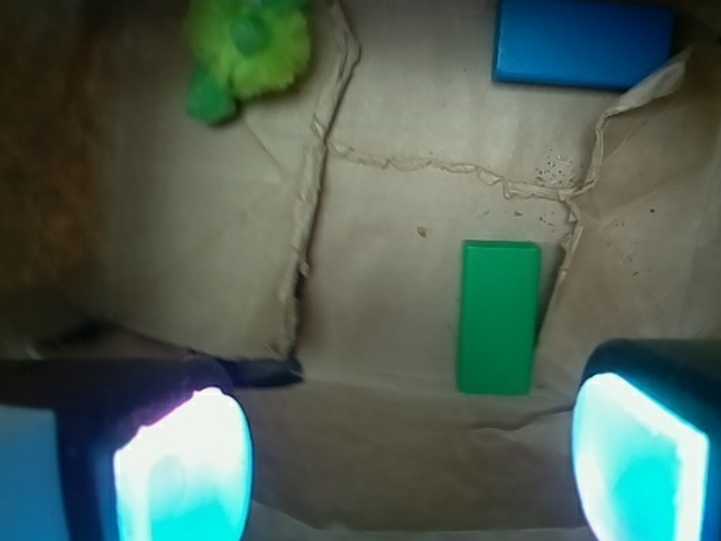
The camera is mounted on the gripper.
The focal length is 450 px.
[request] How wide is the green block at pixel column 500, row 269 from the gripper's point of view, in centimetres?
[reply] roughly 3 centimetres
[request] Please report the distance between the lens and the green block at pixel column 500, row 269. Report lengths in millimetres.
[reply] roughly 169 millimetres
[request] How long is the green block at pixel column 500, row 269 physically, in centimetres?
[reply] roughly 6 centimetres
